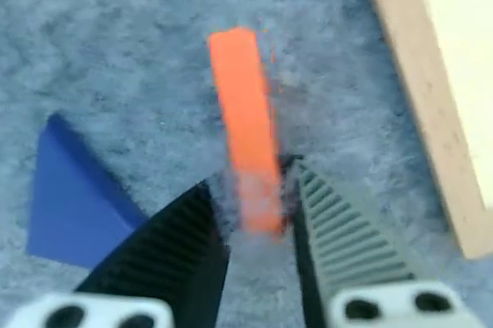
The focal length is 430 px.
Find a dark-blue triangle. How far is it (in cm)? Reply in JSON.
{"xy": [67, 199], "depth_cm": 11.1}
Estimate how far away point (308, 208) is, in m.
0.103
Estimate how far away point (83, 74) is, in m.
0.103
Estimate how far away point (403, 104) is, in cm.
10.8
